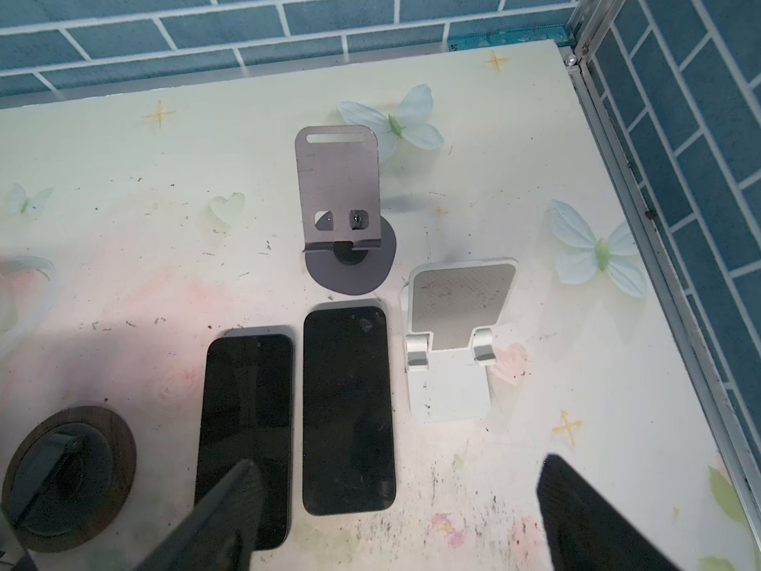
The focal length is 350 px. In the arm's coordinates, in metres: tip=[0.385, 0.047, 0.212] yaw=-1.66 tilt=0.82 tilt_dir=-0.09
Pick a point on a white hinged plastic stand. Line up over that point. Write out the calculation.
White hinged plastic stand: at (458, 340)
Spot straight below the gripper: (389, 434)
Gap right in the picture ≈ 0.051 m
Gap up in the picture ≈ 0.064 m
Picture right, in the arm's axes = (cos(yaw), sin(yaw)) = (cos(-1.66), sin(-1.66)) = (-0.089, -0.996)
Picture up, in the arm's axes = (-sin(yaw), cos(yaw)) = (0.996, -0.089)
Move = gap right × picture right + gap up × picture up = 0.051 × (-0.089, -0.996) + 0.064 × (0.996, -0.089) = (0.059, -0.056) m
Goal = tip + move = (0.385, 0.047) + (0.059, -0.056) = (0.444, -0.009) m
Distance to move = √(0.059² + (-0.056)²) = 0.081 m
Lined up already (within 0.02 m)? 0.081 ≥ 0.02, so no
